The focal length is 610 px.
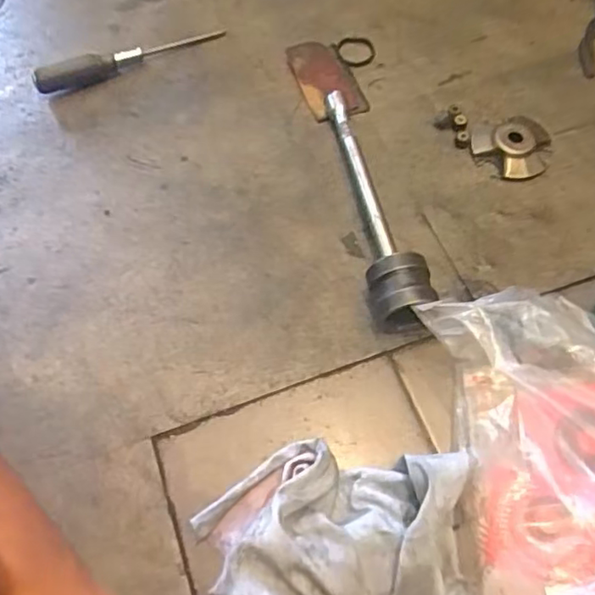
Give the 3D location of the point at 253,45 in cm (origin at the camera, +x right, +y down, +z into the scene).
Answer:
(-4.8, -27.7, 66.4)

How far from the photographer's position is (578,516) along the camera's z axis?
358mm

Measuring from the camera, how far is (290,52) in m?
0.642

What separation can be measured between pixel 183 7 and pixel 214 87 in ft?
0.430

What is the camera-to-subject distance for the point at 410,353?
502 mm

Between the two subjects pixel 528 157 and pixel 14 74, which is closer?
pixel 528 157

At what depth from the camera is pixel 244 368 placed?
0.504m

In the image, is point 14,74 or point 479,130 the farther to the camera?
point 14,74

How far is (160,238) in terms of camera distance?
1.873ft

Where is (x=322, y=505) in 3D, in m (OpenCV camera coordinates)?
(0.018, 0.148, 0.430)

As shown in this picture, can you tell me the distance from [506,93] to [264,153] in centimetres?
26.1

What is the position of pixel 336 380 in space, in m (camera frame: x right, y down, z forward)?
(0.032, 0.068, 0.496)

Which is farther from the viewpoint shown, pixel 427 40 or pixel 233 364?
pixel 427 40

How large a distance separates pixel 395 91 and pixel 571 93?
0.180 m

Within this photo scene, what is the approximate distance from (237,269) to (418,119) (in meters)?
0.246

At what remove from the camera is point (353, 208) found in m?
0.563

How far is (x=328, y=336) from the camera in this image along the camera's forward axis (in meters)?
0.513

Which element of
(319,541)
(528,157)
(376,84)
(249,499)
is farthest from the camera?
(376,84)

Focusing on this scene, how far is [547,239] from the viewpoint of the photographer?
0.543 m

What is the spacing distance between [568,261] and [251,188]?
11.69 inches

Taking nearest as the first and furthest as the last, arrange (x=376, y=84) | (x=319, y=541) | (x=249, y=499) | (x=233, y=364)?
(x=319, y=541) < (x=249, y=499) < (x=233, y=364) < (x=376, y=84)

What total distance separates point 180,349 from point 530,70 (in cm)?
46.4

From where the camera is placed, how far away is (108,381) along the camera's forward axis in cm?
50.3
